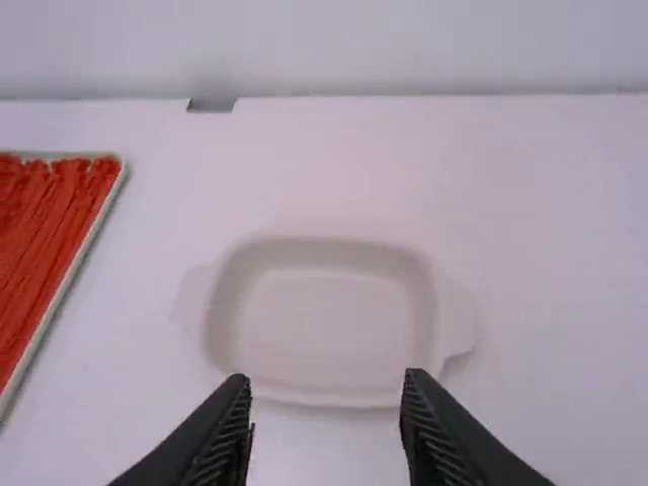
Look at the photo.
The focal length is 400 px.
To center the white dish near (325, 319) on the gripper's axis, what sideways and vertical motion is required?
left 0.2 cm and down 13.5 cm

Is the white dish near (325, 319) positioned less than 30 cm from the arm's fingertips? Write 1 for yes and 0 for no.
1

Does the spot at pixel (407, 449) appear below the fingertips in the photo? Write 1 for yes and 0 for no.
1

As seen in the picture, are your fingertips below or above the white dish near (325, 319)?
below

